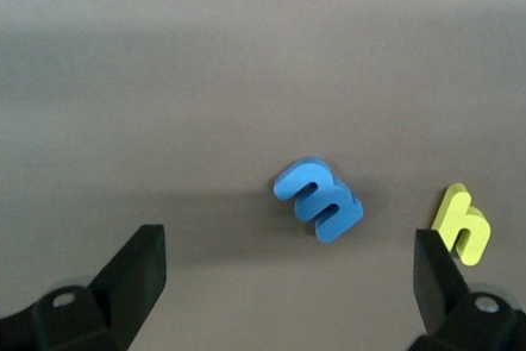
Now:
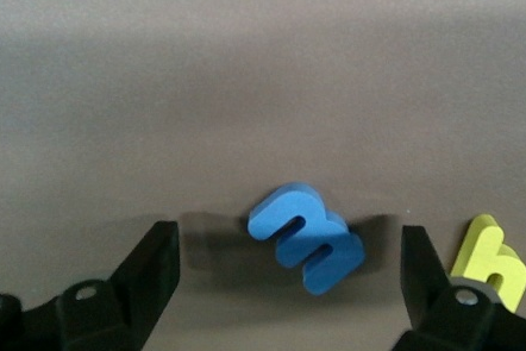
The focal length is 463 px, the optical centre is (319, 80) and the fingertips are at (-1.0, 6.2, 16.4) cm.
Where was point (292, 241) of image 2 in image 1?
[308, 201]
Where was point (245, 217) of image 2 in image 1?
[272, 182]
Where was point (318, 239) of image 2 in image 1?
[327, 200]
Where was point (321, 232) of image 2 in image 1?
[330, 195]
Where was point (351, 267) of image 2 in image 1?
[353, 222]
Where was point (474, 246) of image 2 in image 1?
[448, 207]
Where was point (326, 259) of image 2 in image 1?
[334, 216]
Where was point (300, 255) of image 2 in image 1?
[313, 212]
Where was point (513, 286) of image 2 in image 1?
[478, 238]
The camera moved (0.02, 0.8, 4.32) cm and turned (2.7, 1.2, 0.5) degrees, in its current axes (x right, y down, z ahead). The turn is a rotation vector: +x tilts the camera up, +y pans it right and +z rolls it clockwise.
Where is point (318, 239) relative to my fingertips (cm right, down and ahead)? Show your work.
In image 1: (327, 200)
Lens distortion: small, but there's too little parallax to triangulate reliably
Estimated depth: about 15.0 cm
Right of the camera = (x - centre x) * depth / focal length = (318 - 319) * 15.0 / 463 = 0.0 cm
Down from the camera = (y - centre y) * depth / focal length = (239 - 80) * 15.0 / 463 = 5.2 cm
From the fingertips = (right, down, depth) - fingertips = (0.0, 5.2, 15.0) - (-1.0, 6.2, 16.4) = (1.0, -1.0, -1.4) cm
Would closing now pinch that exact spot? maybe
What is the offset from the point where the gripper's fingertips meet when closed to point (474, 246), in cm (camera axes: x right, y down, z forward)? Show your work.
In image 1: (448, 207)
Lens distortion: small
With the camera's turn undone = (448, 207) rotated by (-2.7, -1.2, -0.5) degrees = (441, 229)
Shift in x = 441 - 474 = -33 px
Pixels from centre = 441 - 319 = 122 px
Depth = (focal length * move right - pixels from centre * move ahead) / shift = (463 * 0.02 - 122 * 4.32) / (-33) = (9.26 - 527.04) / (-33) = -517.78 / (-33) = 15.7 cm
Right of the camera = (x - centre x) * depth / focal length = (474 - 319) * 15.7 / 463 = 5.3 cm
Down from the camera = (y - centre y) * depth / focal length = (246 - 80) * 15.7 / 463 = 5.6 cm
From the fingertips = (right, down, depth) - fingertips = (5.3, 5.6, 15.7) - (-1.0, 6.2, 16.4) = (6.3, -0.6, -0.7) cm
Would closing now pinch that exact spot? no
